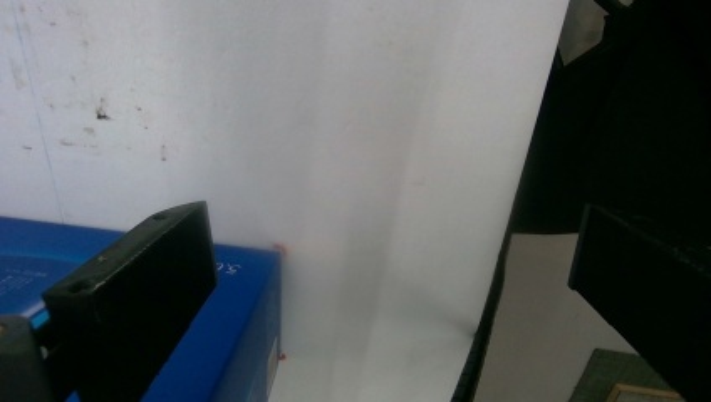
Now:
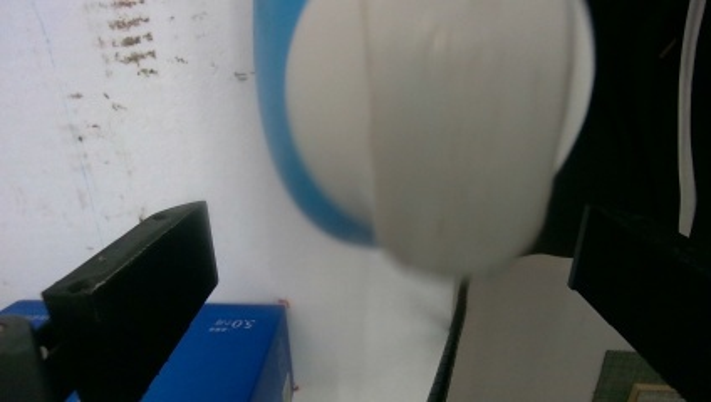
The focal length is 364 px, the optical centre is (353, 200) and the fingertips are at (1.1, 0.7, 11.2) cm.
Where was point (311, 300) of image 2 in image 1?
[312, 250]
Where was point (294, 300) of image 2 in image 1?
[292, 247]
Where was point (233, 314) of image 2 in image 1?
[218, 256]
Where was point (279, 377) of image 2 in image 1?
[265, 341]
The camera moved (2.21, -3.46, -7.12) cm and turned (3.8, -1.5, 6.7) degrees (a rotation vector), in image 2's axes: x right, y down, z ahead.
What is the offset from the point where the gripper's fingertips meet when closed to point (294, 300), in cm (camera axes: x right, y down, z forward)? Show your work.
Match in image 1: (292, 247)
Lens distortion: small
Without the rotation = (292, 247) rotated by (-3.8, 1.5, -6.7) degrees = (308, 278)
Shift in y = 278 - 300 = -22 px
Pixels from centre = 278 - 200 = 78 px
Depth = (focal length · move down - pixels from centre · move ahead) / shift = (364 · (-3.46) - 78 · (-7.12)) / (-22) = (-1259.44 - (-555.36)) / (-22) = -704.08 / (-22) = 32.0 cm
Right of the camera = (x - centre x) · depth / focal length = (294 - 353) · 32.0 / 364 = -5.2 cm
Down from the camera = (y - centre y) · depth / focal length = (300 - 200) · 32.0 / 364 = 8.8 cm
Offset = (right, down, depth) - fingertips = (-5.2, 8.8, 32.0) - (1.1, 0.7, 11.2) = (-6.3, 8.1, 20.8) cm
Between the fingers? no
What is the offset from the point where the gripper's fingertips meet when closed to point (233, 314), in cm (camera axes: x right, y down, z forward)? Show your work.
Match in image 1: (218, 256)
Lens distortion: small
Without the rotation = (218, 256) rotated by (-3.8, 1.5, -6.7) degrees = (236, 295)
Shift in y = 295 - 314 = -19 px
Pixels from centre = 295 - 200 = 95 px
Depth = (focal length · move down - pixels from centre · move ahead) / shift = (364 · (-3.46) - 95 · (-7.12)) / (-19) = (-1259.44 - (-676.4)) / (-19) = -583.04 / (-19) = 30.7 cm
Right of the camera = (x - centre x) · depth / focal length = (233 - 353) · 30.7 / 364 = -10.1 cm
Down from the camera = (y - centre y) · depth / focal length = (314 - 200) · 30.7 / 364 = 9.6 cm
Offset = (right, down, depth) - fingertips = (-10.1, 9.6, 30.7) - (1.1, 0.7, 11.2) = (-11.2, 8.9, 19.5) cm
Between the fingers? no
